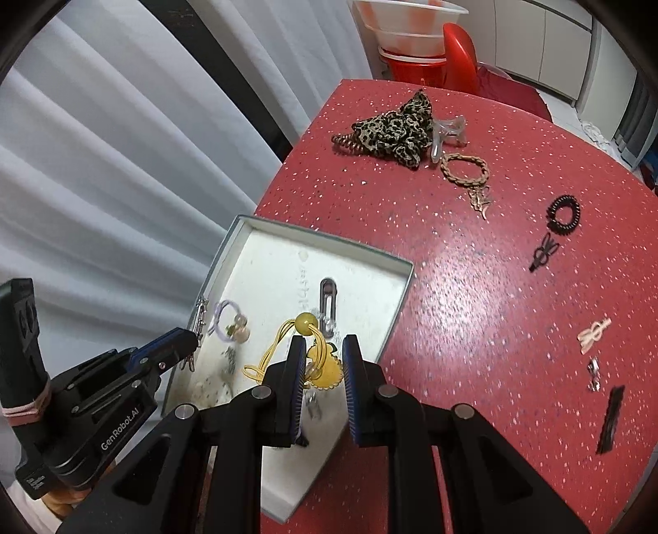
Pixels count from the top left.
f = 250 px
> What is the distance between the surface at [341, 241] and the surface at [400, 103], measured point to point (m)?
About 0.264m
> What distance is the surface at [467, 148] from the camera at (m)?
About 0.245m
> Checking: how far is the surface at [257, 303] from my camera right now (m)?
About 0.276m
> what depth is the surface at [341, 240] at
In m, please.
About 0.228m
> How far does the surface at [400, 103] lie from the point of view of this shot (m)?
About 0.301m
